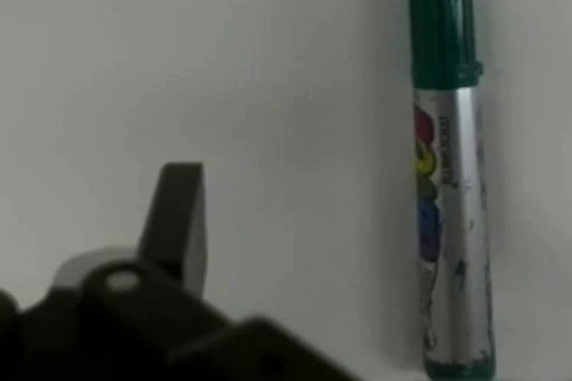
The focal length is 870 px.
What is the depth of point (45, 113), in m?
0.243
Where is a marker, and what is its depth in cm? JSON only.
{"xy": [447, 69], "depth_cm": 22.1}
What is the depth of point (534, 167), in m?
0.241
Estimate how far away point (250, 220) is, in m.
0.247
